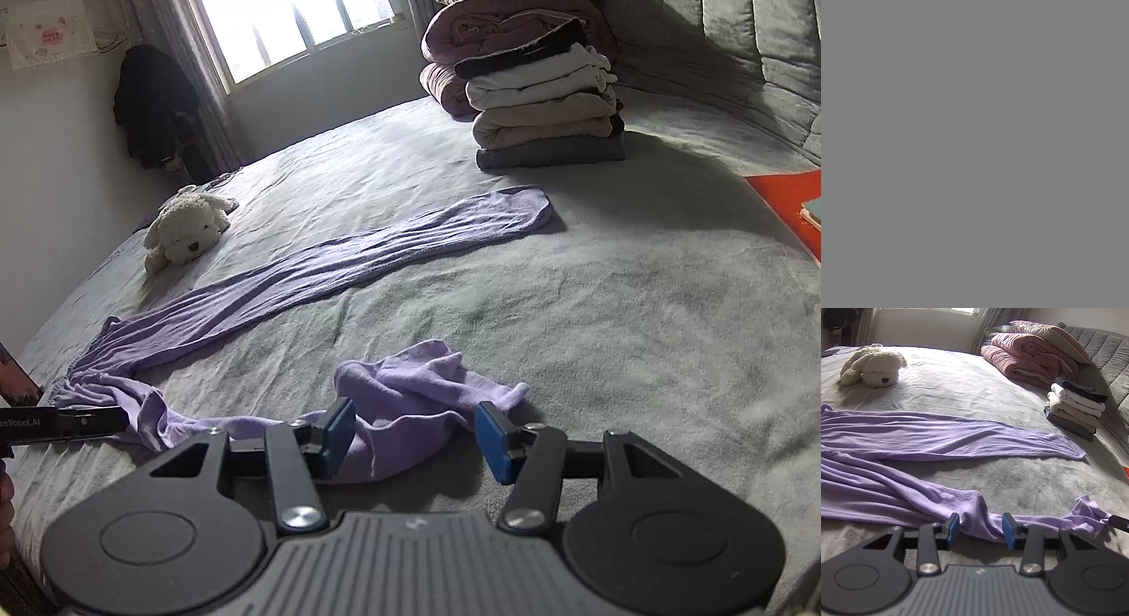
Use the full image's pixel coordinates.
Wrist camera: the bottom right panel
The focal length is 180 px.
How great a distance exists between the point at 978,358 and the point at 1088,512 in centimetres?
135.7

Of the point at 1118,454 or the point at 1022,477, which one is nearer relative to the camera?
the point at 1022,477

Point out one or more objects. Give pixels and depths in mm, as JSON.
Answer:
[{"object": "grey bed", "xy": [959, 381], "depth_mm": 613}]

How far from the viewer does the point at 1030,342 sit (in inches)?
32.12

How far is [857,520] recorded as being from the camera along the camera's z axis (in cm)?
15.8

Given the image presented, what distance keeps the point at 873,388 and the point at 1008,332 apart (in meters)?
1.623

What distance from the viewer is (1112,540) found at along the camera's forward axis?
0.750 ft

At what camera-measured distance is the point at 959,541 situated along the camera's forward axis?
18.0 centimetres

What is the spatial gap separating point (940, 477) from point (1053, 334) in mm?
1014

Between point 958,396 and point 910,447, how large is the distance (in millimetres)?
284

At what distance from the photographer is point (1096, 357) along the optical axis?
0.827 m

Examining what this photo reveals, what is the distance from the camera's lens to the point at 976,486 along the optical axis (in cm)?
25.5

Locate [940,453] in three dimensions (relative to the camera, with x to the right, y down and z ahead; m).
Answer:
(-0.055, -0.015, 0.285)

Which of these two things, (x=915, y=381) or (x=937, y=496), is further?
(x=915, y=381)

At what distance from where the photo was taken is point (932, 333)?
189.0 centimetres

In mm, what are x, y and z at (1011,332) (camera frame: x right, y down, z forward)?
(355, -1333, 1414)

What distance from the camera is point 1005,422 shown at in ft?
1.454

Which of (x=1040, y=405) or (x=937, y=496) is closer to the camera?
(x=937, y=496)
